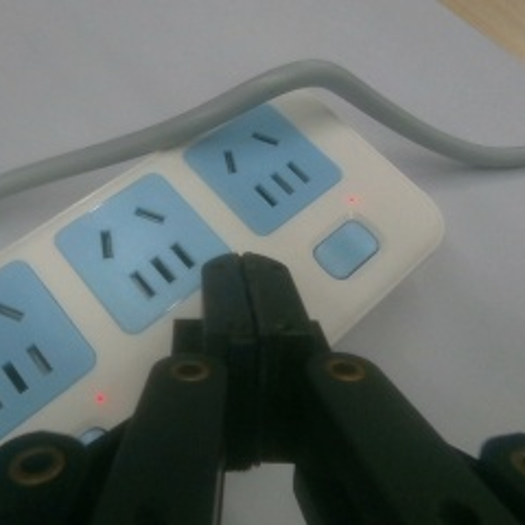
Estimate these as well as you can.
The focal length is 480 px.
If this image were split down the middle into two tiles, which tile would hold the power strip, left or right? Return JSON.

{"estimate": "left"}

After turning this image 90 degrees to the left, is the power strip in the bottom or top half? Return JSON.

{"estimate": "bottom"}

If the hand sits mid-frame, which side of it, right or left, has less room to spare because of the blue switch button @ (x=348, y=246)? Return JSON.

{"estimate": "right"}

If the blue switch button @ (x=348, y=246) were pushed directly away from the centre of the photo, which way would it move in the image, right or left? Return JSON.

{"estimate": "right"}

